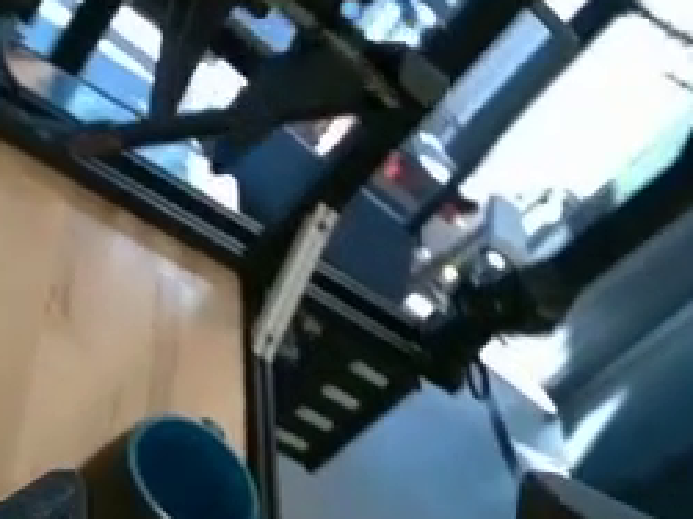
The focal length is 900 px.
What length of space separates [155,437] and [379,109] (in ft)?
0.721

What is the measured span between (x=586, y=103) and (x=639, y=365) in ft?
3.809

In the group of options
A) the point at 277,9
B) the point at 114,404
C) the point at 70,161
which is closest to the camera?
the point at 277,9

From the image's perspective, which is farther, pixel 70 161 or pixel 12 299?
pixel 70 161

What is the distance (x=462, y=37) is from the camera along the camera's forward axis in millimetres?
789

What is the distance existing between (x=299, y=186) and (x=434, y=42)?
186 millimetres

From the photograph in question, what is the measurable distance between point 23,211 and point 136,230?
0.125 meters

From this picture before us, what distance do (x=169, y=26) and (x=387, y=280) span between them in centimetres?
178.2

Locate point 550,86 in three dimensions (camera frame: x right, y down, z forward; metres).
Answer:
(0.536, -0.458, 2.576)

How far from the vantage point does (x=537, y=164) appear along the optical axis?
3.951 metres

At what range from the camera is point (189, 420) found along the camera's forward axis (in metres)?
0.511

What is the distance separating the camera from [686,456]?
2.817m

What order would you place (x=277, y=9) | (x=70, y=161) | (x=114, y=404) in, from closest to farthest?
(x=277, y=9), (x=114, y=404), (x=70, y=161)

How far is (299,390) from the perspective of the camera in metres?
0.997

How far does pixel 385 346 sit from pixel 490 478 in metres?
1.946

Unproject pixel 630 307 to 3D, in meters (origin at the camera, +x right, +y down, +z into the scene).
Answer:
(0.997, 0.184, 3.367)

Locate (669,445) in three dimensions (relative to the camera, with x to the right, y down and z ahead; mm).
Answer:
(986, 585, 2886)

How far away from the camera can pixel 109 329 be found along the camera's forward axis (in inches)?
27.73

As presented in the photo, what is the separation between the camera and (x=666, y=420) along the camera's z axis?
296.3 cm

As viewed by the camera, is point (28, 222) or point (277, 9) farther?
point (28, 222)

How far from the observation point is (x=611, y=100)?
12.615ft

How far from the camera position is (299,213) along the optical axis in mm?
876

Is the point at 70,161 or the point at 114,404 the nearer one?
the point at 114,404
